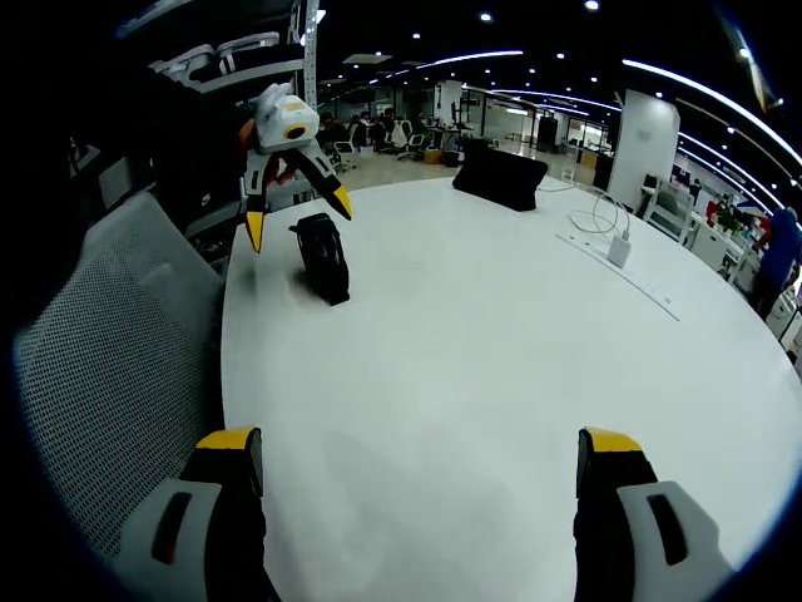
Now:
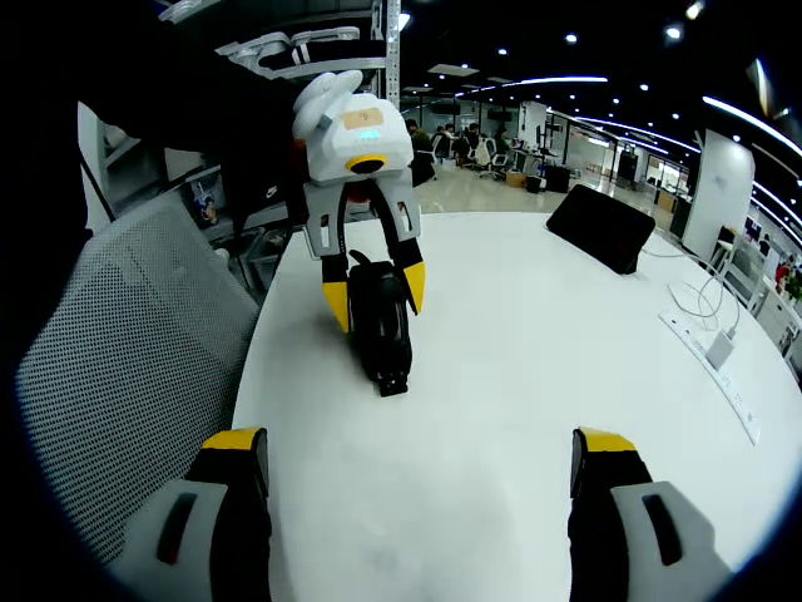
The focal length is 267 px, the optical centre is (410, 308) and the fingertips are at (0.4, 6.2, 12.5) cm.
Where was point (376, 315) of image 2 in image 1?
[321, 244]
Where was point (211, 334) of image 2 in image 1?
[188, 311]
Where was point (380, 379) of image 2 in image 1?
[329, 295]
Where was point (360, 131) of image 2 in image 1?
[291, 111]
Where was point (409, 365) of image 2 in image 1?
[347, 279]
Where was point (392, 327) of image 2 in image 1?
[332, 251]
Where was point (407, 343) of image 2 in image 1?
[344, 264]
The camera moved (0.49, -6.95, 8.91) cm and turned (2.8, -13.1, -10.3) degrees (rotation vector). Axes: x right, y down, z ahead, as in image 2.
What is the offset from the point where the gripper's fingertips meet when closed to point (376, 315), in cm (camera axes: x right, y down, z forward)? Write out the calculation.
In image 1: (321, 244)
Lens distortion: too large to triangulate
Estimated depth ≈ 20.2 cm
Right of the camera = (x − centre x) × depth / focal length = (376 − 410) × 20.2 / 267 = -2.6 cm
Down from the camera = (y − centre y) × depth / focal length = (315 − 308) × 20.2 / 267 = 0.5 cm
Offset = (right, down, depth) − fingertips = (-2.6, 0.5, 20.2) − (0.4, 6.2, 12.5) = (-3.0, -5.7, 7.7) cm
Between the fingers? no
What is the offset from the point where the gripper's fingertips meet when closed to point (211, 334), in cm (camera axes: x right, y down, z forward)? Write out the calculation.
In image 1: (188, 311)
Lens distortion: too large to triangulate
Estimated depth ≈ 23.0 cm
Right of the camera ≈ -21.7 cm
Down from the camera ≈ 2.8 cm
Offset = (right, down, depth) − fingertips = (-21.7, 2.8, 23.0) − (0.4, 6.2, 12.5) = (-22.1, -3.4, 10.5) cm
Between the fingers? no
